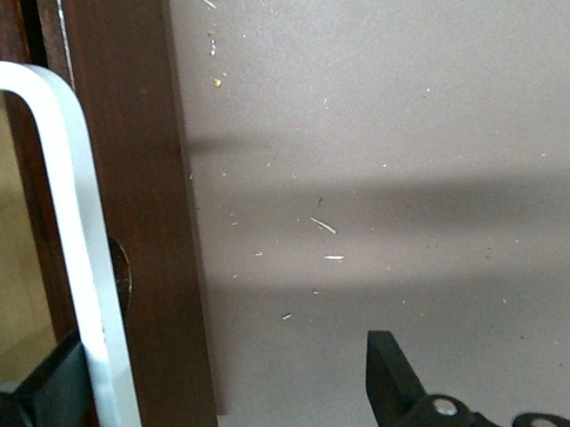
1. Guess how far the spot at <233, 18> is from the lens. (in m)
I'd estimate 0.251 m.
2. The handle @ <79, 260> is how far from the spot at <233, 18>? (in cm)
Somewhere around 17.9 cm.
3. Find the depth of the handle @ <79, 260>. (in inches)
About 4.9 in from the camera.
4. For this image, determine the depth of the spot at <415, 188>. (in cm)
About 26.5 cm.
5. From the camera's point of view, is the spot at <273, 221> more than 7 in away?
Yes.
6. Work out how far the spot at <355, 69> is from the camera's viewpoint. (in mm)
Somewhere near 252 mm.
